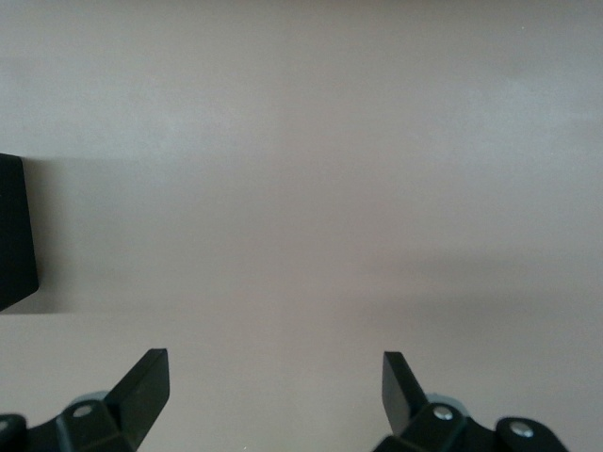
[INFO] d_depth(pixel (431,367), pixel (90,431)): 51.3 cm.
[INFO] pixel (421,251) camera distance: 58.6 cm.
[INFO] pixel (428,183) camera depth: 57.1 cm.
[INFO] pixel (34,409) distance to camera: 63.1 cm.
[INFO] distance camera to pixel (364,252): 58.7 cm.
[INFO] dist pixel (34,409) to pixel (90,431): 72.0 cm.
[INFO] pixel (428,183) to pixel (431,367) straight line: 31.1 cm.
